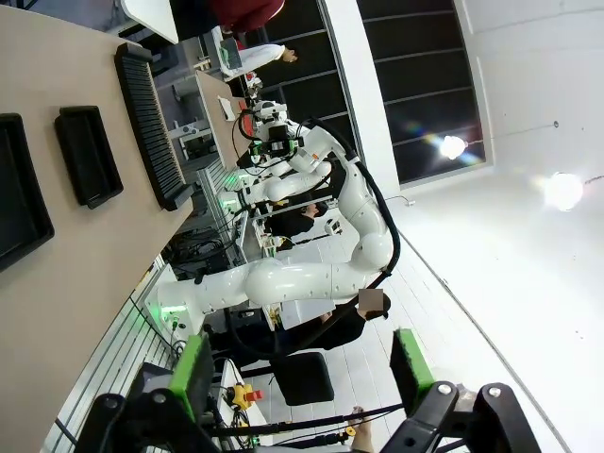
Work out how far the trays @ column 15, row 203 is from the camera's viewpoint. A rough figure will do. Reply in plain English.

Maybe 35cm.

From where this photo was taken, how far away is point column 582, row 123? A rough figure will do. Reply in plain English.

About 271cm from the camera.

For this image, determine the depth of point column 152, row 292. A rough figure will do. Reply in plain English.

Looks like 94cm.

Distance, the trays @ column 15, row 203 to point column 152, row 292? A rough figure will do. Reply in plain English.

They're about 63cm apart.

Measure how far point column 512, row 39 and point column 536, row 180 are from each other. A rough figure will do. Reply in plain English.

Roughly 194cm in a straight line.

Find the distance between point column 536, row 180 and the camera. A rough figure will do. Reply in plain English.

Depth: 384cm.

